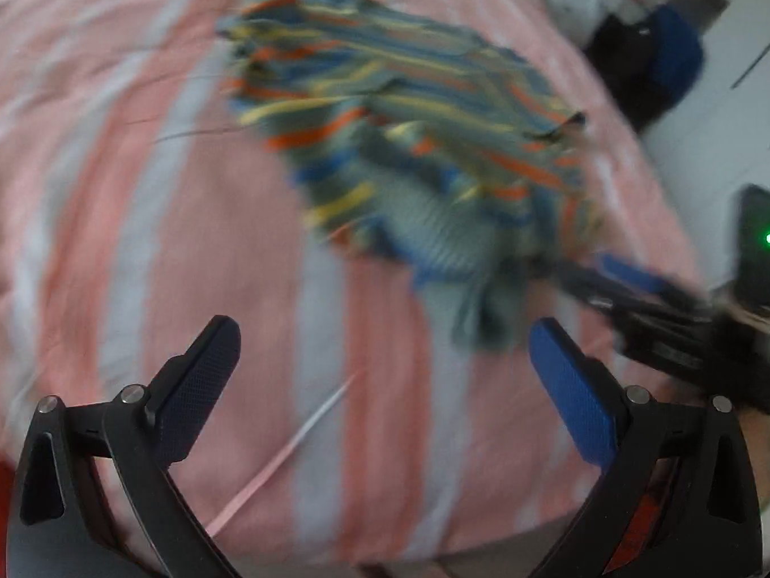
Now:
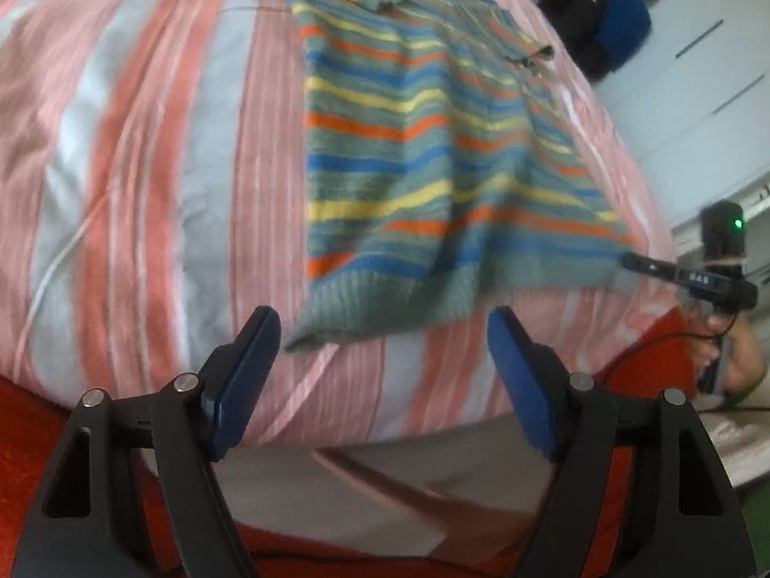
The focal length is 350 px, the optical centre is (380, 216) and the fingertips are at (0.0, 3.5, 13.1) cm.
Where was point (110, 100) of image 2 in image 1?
[50, 254]
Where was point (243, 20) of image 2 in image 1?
[173, 151]
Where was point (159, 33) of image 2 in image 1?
[94, 174]
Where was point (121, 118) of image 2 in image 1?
[57, 276]
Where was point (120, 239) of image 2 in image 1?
[64, 387]
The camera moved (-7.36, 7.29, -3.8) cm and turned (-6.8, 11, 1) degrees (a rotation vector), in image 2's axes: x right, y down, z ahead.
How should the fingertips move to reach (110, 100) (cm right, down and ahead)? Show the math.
Match in image 1: (50, 254)
Lens distortion: too large to triangulate
Depth: about 13.5 cm
Right of the camera: about -14.2 cm
Down from the camera: about -6.0 cm
From the fingertips = (right, down, depth) - fingertips = (-14.2, -6.0, 13.5) - (0.0, 3.5, 13.1) = (-14.2, -9.5, 0.4) cm
Between the fingers? no
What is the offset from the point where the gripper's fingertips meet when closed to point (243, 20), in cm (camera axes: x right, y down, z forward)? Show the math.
Match in image 1: (173, 151)
Lens distortion: large, but it mostly cancels out here
With the camera's turn undone = (173, 151) rotated by (6.8, -11, -1) degrees = (58, 98)
Shift in x = 58 - 243 = -185 px
Pixels from centre = 58 - 380 = -322 px
Depth = (focal length * move right - pixels from centre * move ahead) / shift = (350 * (-7.36) - (-322) * (-3.8)) / (-185) = (-2576 - 1223.6) / (-185) = -3799.6 / (-185) = 20.5 cm
Right of the camera: about -9.7 cm
Down from the camera: about -13.8 cm
From the fingertips = (right, down, depth) - fingertips = (-9.7, -13.8, 20.5) - (0.0, 3.5, 13.1) = (-9.7, -17.3, 7.4) cm
Between the fingers? no
